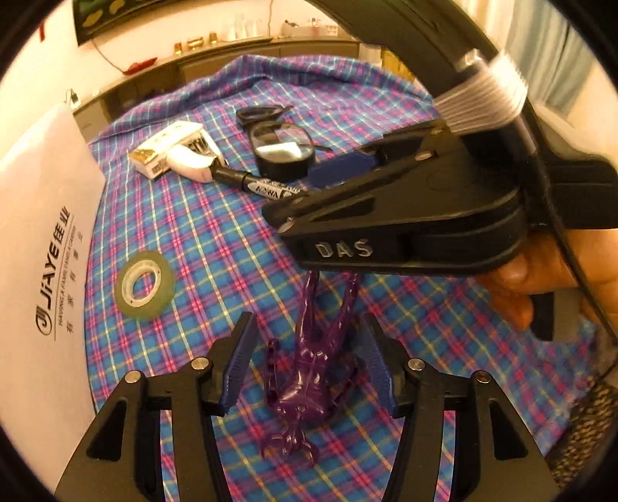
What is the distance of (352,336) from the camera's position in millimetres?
122

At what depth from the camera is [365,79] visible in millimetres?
274

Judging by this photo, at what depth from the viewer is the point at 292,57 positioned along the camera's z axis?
28.5 centimetres

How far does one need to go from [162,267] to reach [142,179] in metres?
0.123

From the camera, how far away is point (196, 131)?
194mm

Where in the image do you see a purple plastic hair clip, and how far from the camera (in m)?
[305,367], 0.104 m

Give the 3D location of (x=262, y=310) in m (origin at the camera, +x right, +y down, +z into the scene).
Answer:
(-0.024, 0.030, 0.130)

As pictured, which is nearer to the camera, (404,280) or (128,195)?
(404,280)

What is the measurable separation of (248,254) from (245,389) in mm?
82

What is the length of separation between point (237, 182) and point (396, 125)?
0.202 meters

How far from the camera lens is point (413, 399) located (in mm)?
60

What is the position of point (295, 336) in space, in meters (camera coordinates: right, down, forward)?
(-0.005, 0.042, 0.118)

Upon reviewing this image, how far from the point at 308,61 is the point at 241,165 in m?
0.243

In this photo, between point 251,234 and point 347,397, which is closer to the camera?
point 347,397

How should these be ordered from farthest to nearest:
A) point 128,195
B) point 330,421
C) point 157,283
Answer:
1. point 128,195
2. point 157,283
3. point 330,421

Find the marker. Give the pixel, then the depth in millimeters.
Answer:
(262,187), 158 millimeters

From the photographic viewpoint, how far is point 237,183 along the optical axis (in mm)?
165

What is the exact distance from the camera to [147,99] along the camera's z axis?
3.271 feet

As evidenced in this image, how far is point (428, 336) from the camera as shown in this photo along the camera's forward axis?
0.394 feet
